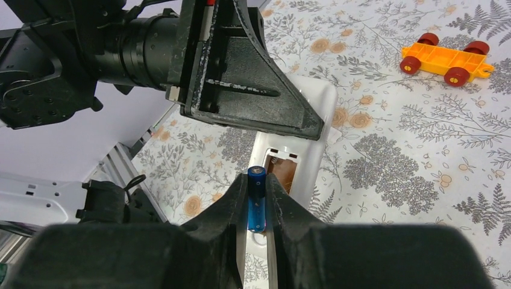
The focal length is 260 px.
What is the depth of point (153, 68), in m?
0.19
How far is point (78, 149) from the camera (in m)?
0.66
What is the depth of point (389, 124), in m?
0.39
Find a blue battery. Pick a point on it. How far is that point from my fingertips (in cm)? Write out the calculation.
Where the fingertips would meet: at (256, 179), depth ≈ 14.9 cm
Blue battery: at (256, 173), depth ≈ 14.1 cm
Forward = object depth - fingertip depth = 14.1 - 14.9 = -0.8 cm
Right of the fingertips ≈ 0.0 cm
Down from the fingertips ≈ -0.4 cm
Total distance = √(forward² + right² + down²) = √((-0.8)² + 0.0² + (-0.4)²) = 0.9 cm
